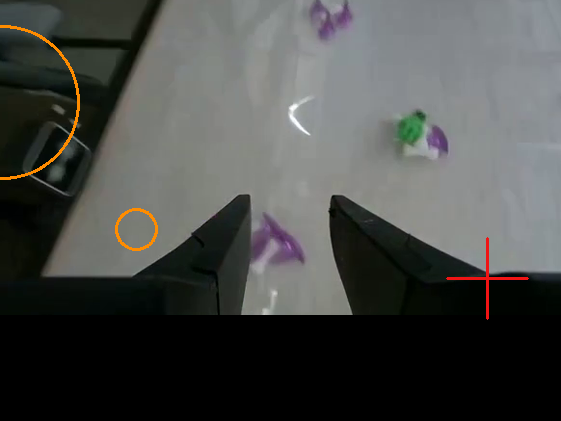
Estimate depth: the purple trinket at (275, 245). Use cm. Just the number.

20.9

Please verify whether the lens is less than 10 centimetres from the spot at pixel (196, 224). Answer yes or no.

No

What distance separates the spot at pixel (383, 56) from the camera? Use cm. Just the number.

29.2

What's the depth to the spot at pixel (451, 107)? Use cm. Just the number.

25.9

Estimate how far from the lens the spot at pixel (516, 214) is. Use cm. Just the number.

21.2

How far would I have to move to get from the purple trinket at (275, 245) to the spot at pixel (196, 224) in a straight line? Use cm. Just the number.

5.8

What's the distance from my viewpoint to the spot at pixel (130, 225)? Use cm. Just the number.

22.3

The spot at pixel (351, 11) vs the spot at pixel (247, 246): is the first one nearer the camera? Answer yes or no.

No

